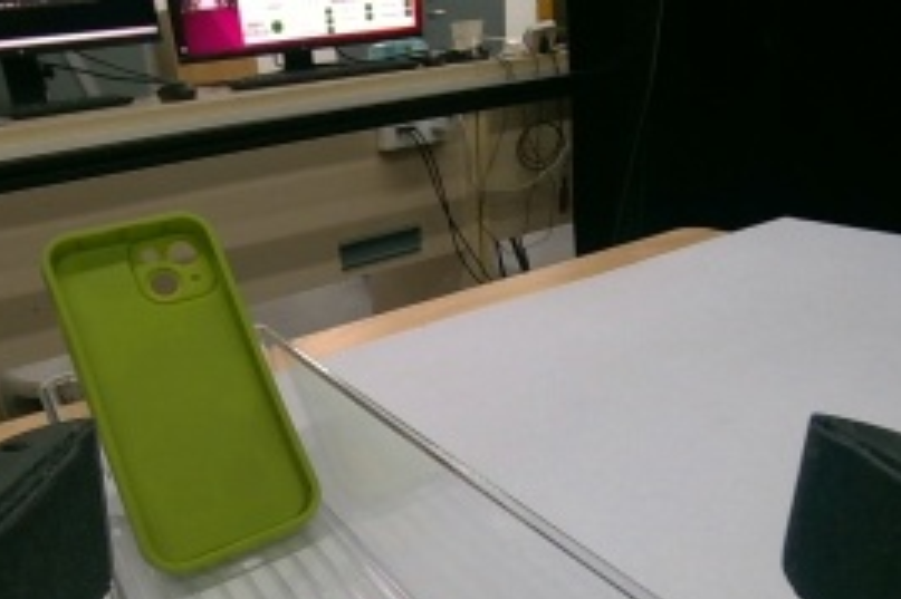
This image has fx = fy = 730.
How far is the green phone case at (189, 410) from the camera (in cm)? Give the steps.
Real size ≈ 15.4 cm
Edges: (120, 226), (242, 551)
Size in the image = sqrt((242 - 120)^2 + (551 - 226)^2) = 347 px
Depth = focal length * real size / size in the image = 730 * 15.4 / 347 = 32.4 cm
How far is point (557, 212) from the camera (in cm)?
183.7
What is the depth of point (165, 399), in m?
0.306
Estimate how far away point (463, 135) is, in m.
1.633
